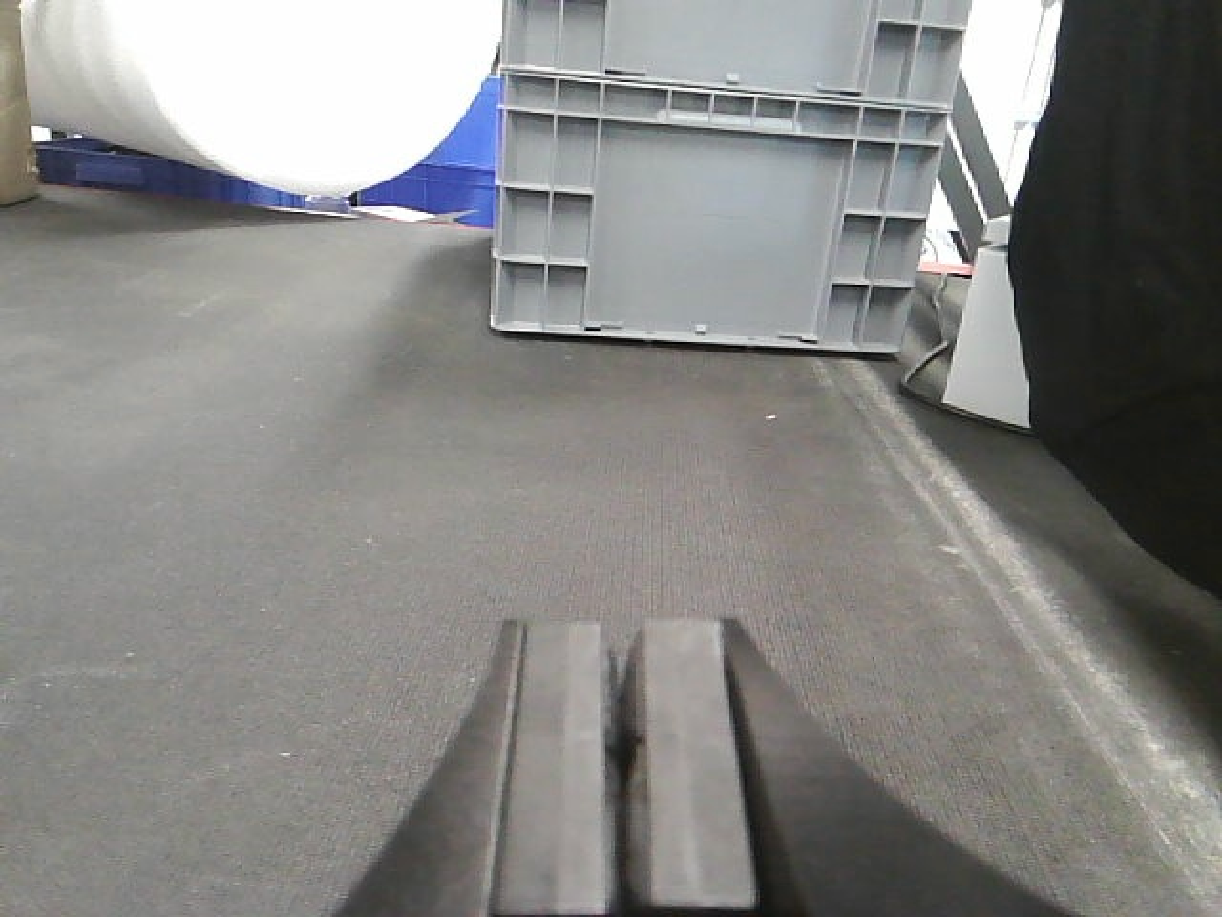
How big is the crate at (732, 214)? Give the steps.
Real size ~ 40.0 cm
Edge pixels: (501, 201), (922, 226)
Apparent size = sqrt((922 - 501)**2 + (226 - 201)**2) = 422 px
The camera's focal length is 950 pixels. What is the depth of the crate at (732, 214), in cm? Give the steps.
Depth = focal length * real size / apparent size = 950 * 40.0 / 422 = 90.0 cm
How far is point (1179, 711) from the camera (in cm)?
41.7
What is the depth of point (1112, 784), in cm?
36.6
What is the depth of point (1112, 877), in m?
0.319
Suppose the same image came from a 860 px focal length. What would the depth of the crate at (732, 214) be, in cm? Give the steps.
Depth = focal length * real size / apparent size = 860 * 40.0 / 422 = 81.5 cm
